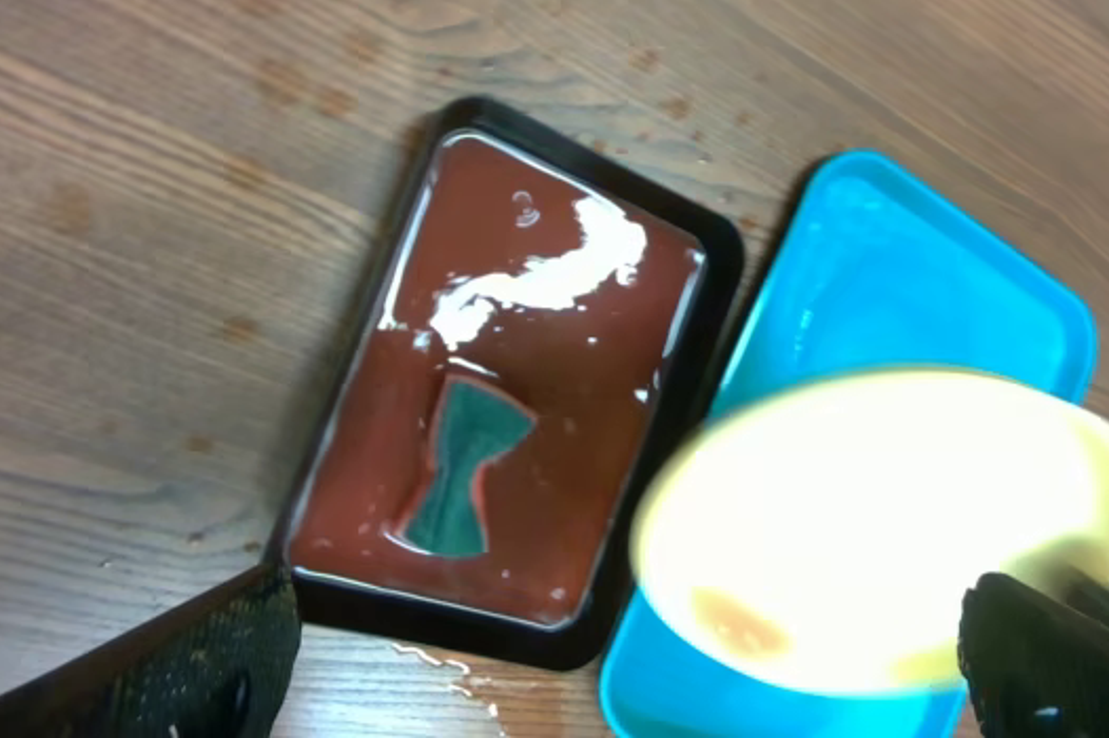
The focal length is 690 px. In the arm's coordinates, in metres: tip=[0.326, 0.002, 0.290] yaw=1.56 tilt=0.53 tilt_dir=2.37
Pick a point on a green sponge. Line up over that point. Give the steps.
Green sponge: pixel (481, 422)
Spot straight below the gripper: (421, 379)
Error right in the image ≈ 0.031 m
Error up in the image ≈ -0.025 m
Image right, in the arm's axes = (cos(yaw), sin(yaw)) = (cos(1.56), sin(1.56)) = (0.011, 1.000)
Image up, in the arm's axes = (-sin(yaw), cos(yaw)) = (-1.000, 0.011)
Move = error right · image right + error up · image up = 0.031 · (0.011, 1.000) + (-0.025) · (-1.000, 0.011) = (0.025, 0.031) m
Goal = tip + move = (0.326, 0.002) + (0.025, 0.031) = (0.351, 0.033) m
Length of the move = √(0.025² + 0.031²) = 0.040 m
Lined up before the move (within 0.02 m)? 0.040 ≥ 0.02, so no
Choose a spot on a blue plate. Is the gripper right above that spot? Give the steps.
Blue plate: pixel (897, 287)
Spot straight below the gripper: (421, 379)
Error right in the image ≈ 0.320 m
Error up in the image ≈ 0.056 m
Image right, in the arm's axes = (cos(yaw), sin(yaw)) = (cos(1.56), sin(1.56)) = (0.011, 1.000)
Image up, in the arm's axes = (-sin(yaw), cos(yaw)) = (-1.000, 0.011)
Move = error right · image right + error up · image up = 0.320 · (0.011, 1.000) + 0.056 · (-1.000, 0.011) = (-0.052, 0.321) m
Goal = tip + move = (0.326, 0.002) + (-0.052, 0.321) = (0.274, 0.323) m
Length of the move = √((-0.052)² + 0.321²) = 0.325 m
Lined up (within 0.02 m)? 0.325 ≥ 0.02, so no
